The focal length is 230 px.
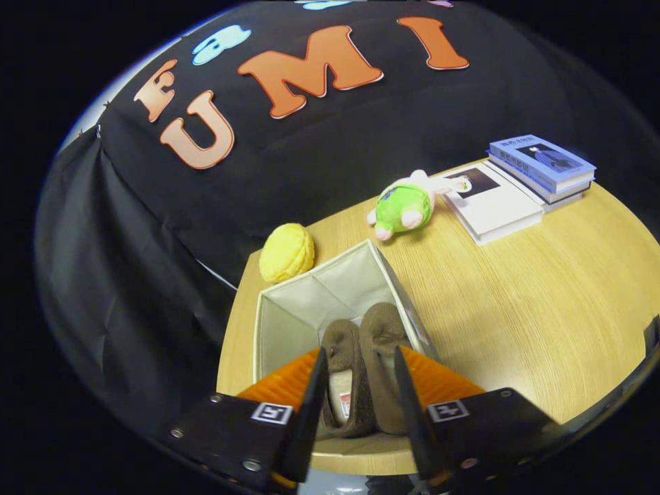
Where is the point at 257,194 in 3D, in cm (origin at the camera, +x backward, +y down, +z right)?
(-77.1, -21.8, -26.7)

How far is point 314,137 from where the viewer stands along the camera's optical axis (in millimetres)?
619

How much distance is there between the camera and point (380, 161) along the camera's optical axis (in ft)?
2.185

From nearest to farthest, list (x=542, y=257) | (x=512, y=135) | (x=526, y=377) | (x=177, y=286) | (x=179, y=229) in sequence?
1. (x=526, y=377)
2. (x=542, y=257)
3. (x=512, y=135)
4. (x=177, y=286)
5. (x=179, y=229)

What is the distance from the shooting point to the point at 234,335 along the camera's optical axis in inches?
21.21

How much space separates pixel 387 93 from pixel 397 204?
43.8 cm

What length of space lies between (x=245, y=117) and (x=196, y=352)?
991 millimetres

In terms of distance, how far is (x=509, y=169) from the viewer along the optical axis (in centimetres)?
37.9

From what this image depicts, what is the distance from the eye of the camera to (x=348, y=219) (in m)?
0.656

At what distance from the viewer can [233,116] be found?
1.830ft

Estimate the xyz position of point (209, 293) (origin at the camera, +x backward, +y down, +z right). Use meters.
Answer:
(-0.900, 0.230, -0.554)

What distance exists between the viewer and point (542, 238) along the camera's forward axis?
274 mm

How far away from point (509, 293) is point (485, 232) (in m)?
0.135

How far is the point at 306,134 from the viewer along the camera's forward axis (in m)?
0.613

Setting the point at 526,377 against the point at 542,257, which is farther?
the point at 542,257

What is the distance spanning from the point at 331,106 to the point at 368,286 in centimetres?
59.5

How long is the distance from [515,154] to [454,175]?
0.618 ft

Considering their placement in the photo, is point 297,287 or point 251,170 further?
point 251,170

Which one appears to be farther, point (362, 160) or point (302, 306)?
point (362, 160)

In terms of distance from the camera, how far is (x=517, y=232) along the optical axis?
319 mm

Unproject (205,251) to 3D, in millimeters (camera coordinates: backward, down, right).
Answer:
(-967, 14, -603)

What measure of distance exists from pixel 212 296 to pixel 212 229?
338mm

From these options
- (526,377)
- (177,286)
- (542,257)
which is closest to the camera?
(526,377)
